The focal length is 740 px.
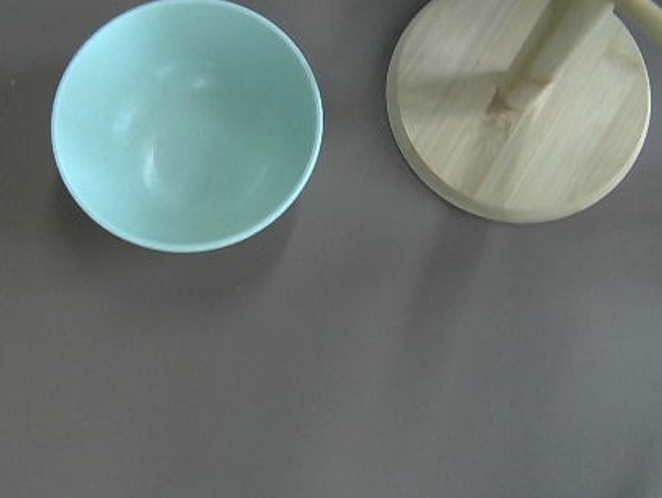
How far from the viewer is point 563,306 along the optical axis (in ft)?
1.347

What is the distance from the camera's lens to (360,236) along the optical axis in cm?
41.5

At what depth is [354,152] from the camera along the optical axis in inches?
16.67

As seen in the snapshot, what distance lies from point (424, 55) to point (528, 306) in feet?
0.503

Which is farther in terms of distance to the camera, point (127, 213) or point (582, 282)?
point (582, 282)

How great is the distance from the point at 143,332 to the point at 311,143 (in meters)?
0.139

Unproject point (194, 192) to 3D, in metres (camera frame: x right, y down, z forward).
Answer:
(-0.076, -0.031, 0.409)

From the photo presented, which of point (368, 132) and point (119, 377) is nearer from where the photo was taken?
point (119, 377)

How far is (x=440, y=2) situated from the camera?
0.431 m

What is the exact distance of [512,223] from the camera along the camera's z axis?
41.7cm

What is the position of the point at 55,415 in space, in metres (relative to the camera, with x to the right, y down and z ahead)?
(-0.147, 0.089, 0.392)

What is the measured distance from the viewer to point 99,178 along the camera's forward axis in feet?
1.250

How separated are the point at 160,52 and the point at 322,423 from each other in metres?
0.217

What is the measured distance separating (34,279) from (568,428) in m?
0.301

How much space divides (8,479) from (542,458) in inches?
11.09

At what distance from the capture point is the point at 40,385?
0.395 m

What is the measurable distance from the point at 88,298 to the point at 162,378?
60 mm

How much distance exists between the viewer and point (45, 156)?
418 millimetres

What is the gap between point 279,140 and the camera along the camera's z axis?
15.74 inches

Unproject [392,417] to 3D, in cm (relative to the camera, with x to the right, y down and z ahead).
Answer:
(3.3, 9.0, 39.7)

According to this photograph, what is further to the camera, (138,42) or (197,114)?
(197,114)
